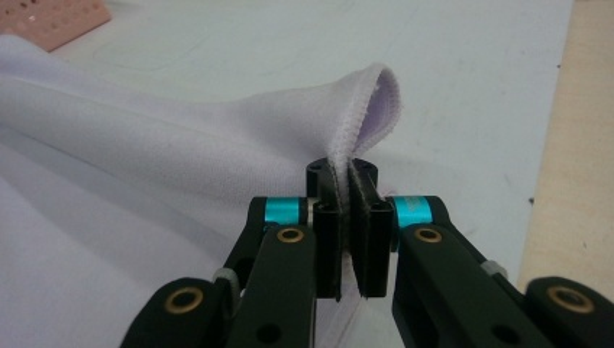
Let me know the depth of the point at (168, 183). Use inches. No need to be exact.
7 inches
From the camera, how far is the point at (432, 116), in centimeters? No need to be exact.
21 centimeters
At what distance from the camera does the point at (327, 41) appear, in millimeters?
300 millimeters
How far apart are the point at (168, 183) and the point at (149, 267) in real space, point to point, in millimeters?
47 millimeters
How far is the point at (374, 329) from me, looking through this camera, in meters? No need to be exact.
0.13 meters
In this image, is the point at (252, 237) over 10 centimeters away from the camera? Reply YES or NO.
NO
